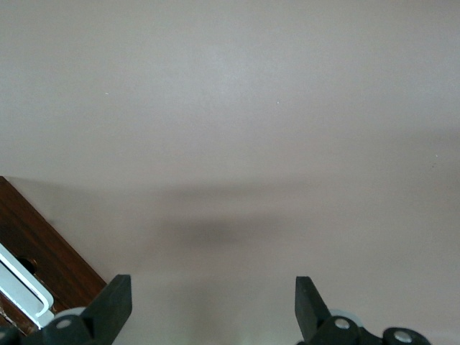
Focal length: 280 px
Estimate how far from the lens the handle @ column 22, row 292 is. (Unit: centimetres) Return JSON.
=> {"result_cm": 43.4}
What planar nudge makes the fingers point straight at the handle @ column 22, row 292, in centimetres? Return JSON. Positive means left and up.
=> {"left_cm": 31.4, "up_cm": -17.2}
